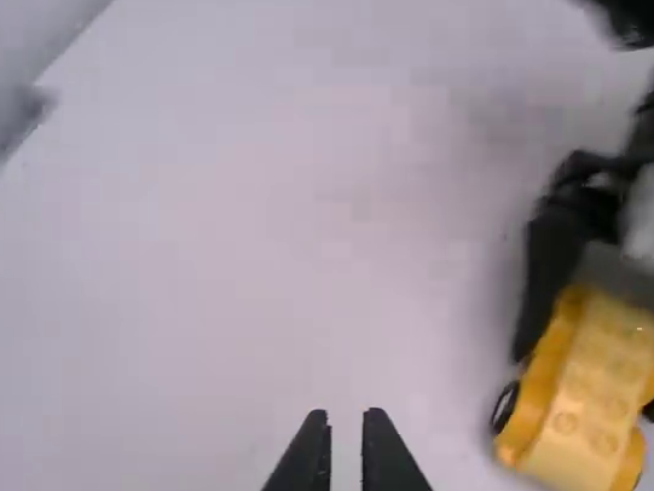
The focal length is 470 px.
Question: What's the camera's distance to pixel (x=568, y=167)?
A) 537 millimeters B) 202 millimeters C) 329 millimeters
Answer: B

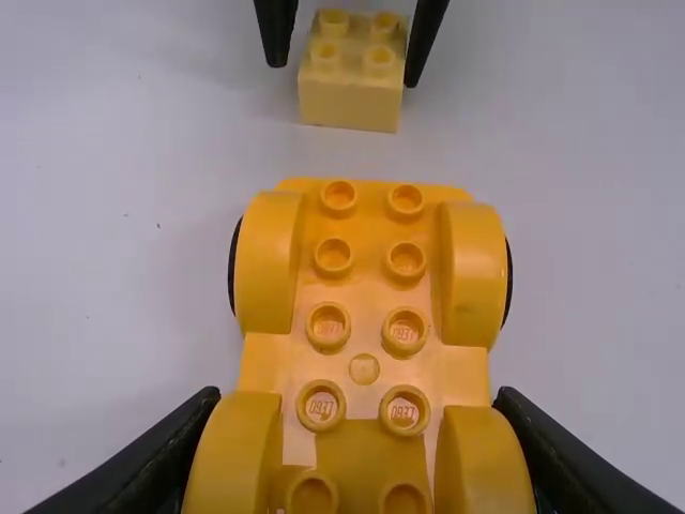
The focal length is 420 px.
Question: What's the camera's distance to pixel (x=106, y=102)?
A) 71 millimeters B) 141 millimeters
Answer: B

